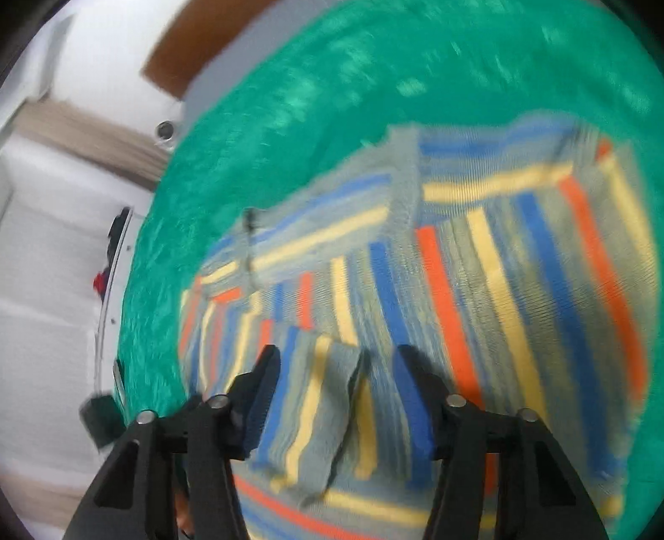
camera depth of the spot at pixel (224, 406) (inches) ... 2.7
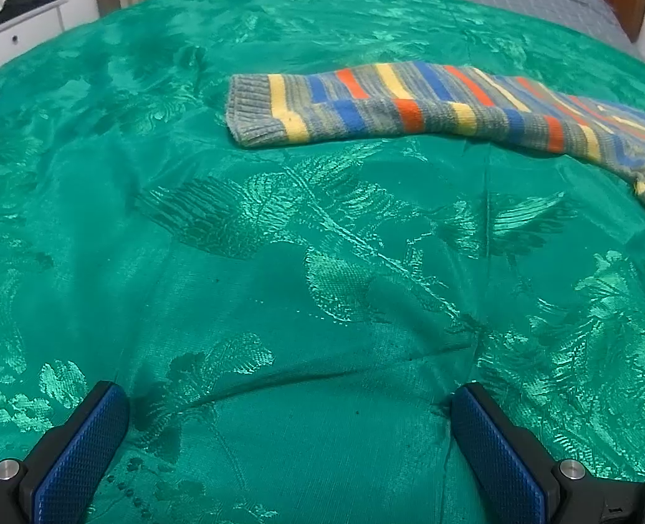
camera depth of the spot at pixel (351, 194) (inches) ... 5.3
